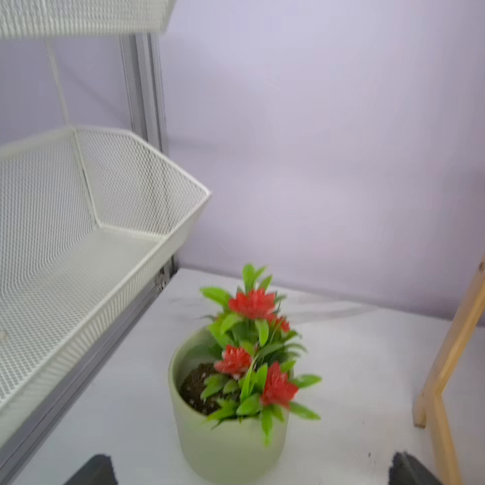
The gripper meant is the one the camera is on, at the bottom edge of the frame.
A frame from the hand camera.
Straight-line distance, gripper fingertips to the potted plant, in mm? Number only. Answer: 146
